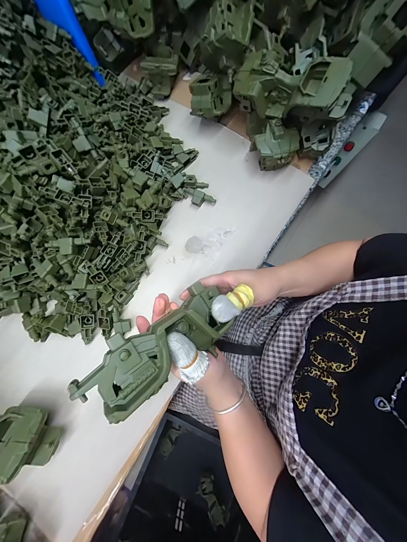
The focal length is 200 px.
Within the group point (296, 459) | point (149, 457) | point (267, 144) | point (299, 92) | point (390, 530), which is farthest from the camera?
point (149, 457)

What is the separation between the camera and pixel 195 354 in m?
0.221

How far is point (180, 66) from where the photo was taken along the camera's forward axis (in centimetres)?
45.6

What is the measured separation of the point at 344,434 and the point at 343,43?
66.0 cm

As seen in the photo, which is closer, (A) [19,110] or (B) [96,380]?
(B) [96,380]

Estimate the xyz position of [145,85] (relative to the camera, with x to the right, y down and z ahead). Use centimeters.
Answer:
(-12.5, -40.4, 43.1)

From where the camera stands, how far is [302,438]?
0.211 meters

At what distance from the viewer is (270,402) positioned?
0.341 metres

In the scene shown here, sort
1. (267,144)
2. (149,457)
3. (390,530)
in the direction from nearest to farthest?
(390,530) < (267,144) < (149,457)

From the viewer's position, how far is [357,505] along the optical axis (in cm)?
15.4

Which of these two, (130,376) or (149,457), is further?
(149,457)

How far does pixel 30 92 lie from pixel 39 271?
1.014 ft

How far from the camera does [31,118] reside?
1.040 feet

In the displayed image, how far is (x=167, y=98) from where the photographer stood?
445mm

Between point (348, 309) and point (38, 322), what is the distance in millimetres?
438

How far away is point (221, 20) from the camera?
290 millimetres

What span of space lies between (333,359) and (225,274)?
0.534ft

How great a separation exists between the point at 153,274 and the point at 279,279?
218mm

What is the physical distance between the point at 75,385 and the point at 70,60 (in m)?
0.577

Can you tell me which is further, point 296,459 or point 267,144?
point 267,144

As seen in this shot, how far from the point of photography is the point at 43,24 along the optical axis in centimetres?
36.3

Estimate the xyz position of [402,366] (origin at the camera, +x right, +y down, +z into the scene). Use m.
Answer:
(0.172, 0.083, 0.171)

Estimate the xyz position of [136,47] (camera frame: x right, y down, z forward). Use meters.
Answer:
(-0.152, -0.505, 0.446)
